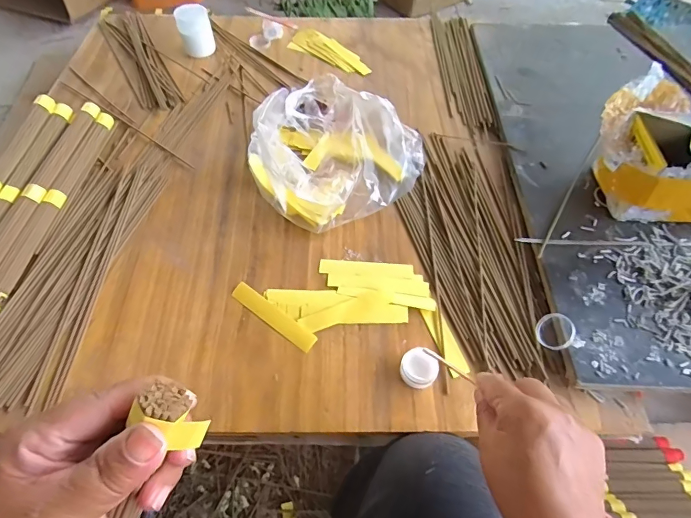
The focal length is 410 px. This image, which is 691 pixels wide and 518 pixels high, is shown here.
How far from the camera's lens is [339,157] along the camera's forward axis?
21.55 inches

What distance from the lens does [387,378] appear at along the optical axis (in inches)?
16.74

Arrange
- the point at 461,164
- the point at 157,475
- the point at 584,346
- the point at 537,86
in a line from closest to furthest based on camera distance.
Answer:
the point at 157,475 < the point at 584,346 < the point at 461,164 < the point at 537,86

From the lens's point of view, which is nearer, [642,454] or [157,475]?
[157,475]

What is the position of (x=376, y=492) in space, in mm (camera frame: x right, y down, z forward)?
(28, 208, 369)

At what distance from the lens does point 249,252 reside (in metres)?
0.506

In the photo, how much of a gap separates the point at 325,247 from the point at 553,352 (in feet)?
0.916

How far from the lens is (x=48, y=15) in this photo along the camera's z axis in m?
1.500

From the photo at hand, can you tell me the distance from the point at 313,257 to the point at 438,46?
511 mm

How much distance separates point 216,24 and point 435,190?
1.792ft

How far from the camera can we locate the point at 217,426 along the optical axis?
0.399m

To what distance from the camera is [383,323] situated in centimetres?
45.7

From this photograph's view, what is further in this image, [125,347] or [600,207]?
[600,207]

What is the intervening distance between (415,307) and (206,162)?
35.7cm

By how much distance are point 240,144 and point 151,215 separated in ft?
0.552

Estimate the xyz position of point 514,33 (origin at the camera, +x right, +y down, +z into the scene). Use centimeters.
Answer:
(31.5, -42.1, 77.2)

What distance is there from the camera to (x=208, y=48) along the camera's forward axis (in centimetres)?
72.4

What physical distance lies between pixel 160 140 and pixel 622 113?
2.067ft

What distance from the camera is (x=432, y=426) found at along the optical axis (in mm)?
400

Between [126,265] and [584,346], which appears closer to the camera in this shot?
[584,346]

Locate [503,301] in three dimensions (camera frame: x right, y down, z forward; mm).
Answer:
(177, 48, 466)

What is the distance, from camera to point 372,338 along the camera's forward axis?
17.64 inches

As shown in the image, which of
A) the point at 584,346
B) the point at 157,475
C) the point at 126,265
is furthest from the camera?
the point at 126,265
